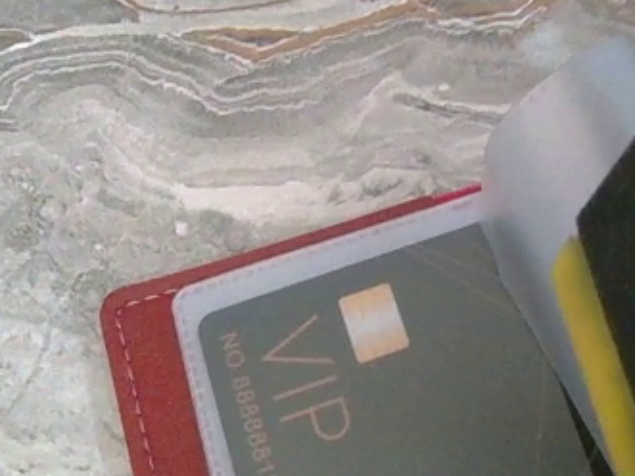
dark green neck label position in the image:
Not in the image.
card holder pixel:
x=156, y=425
